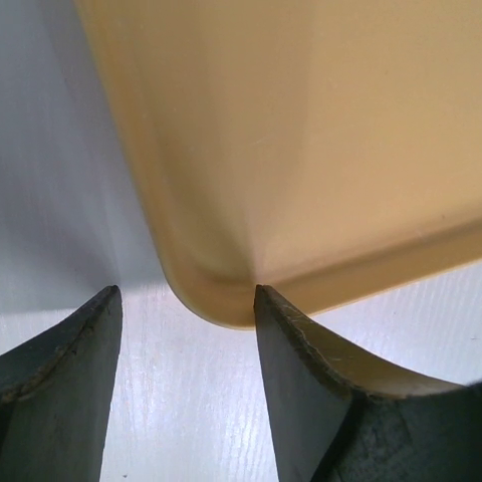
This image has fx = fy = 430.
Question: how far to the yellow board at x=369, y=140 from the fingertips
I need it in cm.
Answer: around 7.9 centimetres

